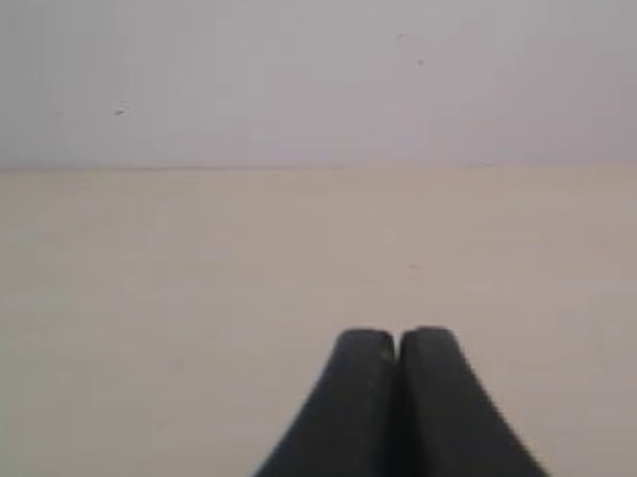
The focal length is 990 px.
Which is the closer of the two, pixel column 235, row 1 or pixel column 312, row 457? pixel column 312, row 457
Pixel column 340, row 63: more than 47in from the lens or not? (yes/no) no
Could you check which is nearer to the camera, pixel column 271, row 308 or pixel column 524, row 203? pixel column 271, row 308
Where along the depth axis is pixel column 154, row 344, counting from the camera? 21.1in
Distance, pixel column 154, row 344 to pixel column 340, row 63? 10.7in
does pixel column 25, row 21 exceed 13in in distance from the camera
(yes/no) yes
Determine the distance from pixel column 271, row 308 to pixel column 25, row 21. 11.1in
